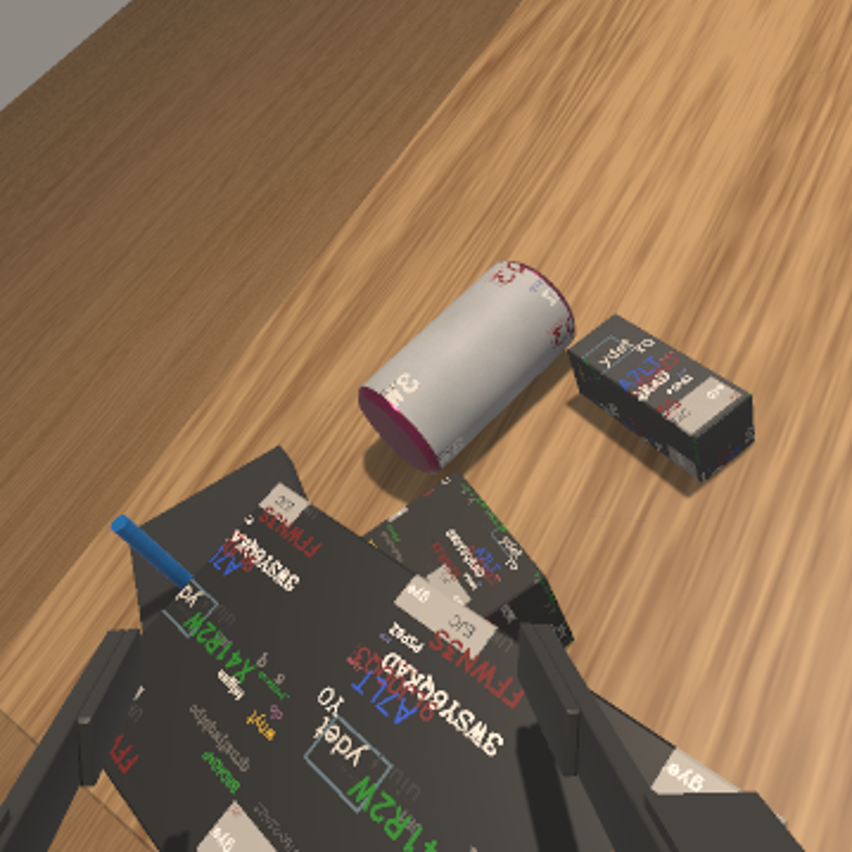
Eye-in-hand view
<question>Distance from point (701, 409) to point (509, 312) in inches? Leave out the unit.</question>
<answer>4.5</answer>
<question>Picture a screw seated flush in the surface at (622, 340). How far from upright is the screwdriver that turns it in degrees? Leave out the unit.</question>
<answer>0</answer>
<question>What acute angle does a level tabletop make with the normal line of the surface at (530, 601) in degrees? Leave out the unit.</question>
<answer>1</answer>
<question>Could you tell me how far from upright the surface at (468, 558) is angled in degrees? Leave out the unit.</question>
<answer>90</answer>
